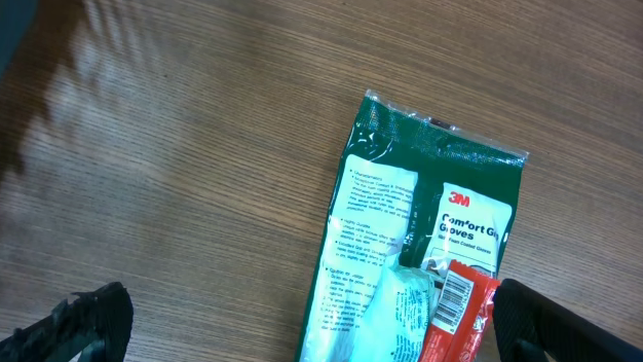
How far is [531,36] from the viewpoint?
27.7 centimetres

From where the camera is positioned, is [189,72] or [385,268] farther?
[189,72]

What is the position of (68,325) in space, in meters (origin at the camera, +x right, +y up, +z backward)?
(-0.052, -0.030, -0.067)

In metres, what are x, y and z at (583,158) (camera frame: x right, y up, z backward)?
(0.217, 0.018, -0.273)

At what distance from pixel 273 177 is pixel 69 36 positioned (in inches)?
6.49

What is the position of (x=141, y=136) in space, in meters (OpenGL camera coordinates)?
(-0.119, 0.030, -0.219)

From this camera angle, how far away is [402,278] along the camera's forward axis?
0.628 feet

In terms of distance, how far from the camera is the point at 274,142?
0.234m

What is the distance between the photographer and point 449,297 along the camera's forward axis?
190mm

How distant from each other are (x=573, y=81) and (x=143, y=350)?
0.383m

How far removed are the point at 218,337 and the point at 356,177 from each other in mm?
139

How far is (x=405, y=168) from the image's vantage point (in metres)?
0.232

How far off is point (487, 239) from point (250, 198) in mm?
168

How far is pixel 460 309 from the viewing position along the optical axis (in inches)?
7.35

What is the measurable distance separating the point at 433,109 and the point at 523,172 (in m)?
0.088

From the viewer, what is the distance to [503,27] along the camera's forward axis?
0.898 ft

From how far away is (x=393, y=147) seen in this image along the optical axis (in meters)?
0.234

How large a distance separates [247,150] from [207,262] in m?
0.079

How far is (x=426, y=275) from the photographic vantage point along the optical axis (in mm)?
205

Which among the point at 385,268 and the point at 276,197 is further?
the point at 276,197
